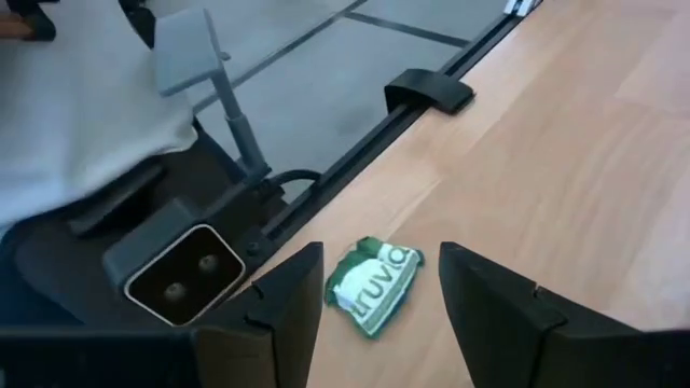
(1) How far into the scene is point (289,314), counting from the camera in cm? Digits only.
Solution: 6.6
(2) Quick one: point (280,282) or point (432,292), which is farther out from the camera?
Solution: point (432,292)
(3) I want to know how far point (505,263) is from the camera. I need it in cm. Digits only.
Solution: 16.5
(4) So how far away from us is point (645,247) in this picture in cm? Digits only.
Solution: 15.6
